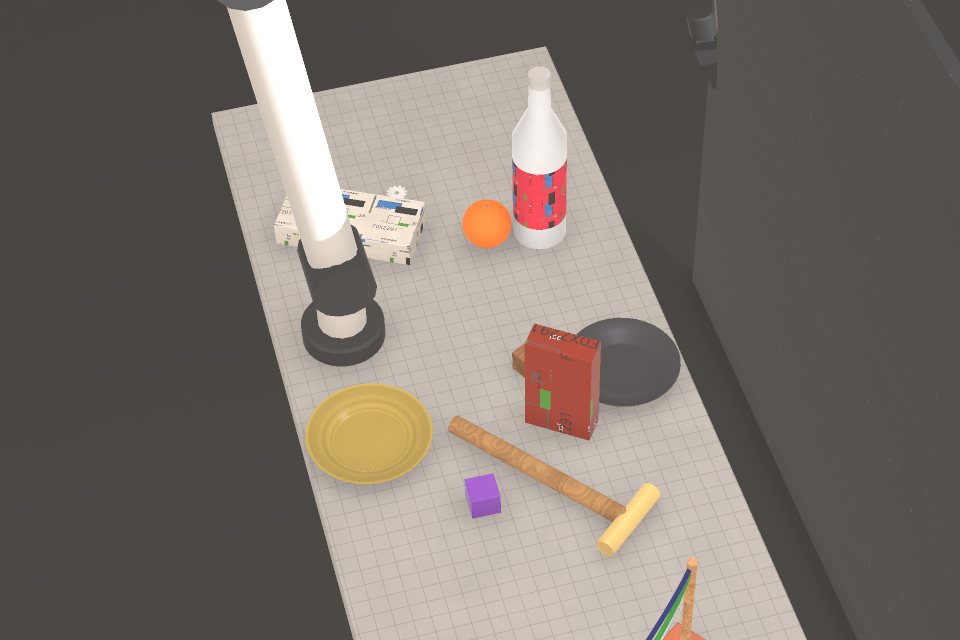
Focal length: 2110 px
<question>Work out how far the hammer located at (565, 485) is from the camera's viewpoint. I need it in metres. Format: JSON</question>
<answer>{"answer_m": 2.71}</answer>
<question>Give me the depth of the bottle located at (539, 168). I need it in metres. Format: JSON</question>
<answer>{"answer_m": 2.89}</answer>
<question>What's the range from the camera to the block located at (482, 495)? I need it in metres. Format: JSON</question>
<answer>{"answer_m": 2.68}</answer>
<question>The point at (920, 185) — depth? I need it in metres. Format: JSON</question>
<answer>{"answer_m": 2.66}</answer>
